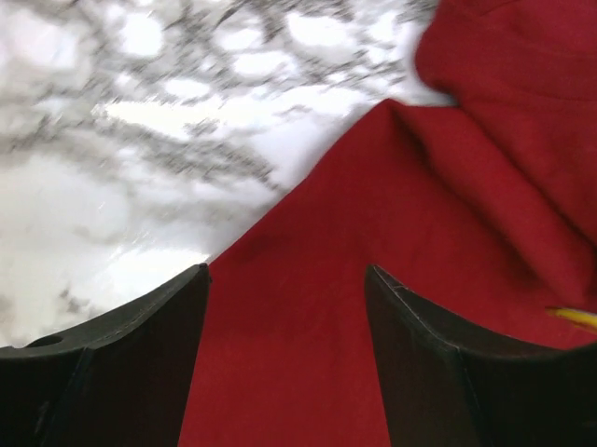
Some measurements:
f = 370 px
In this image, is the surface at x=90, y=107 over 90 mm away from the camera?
yes
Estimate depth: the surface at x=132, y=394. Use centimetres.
about 8.3 cm
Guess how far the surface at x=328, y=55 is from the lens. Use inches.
about 7.6 in
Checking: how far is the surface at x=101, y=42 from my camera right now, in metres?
about 0.177 m
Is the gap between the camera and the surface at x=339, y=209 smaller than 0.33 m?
yes
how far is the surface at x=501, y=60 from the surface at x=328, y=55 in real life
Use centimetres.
about 9.7 cm
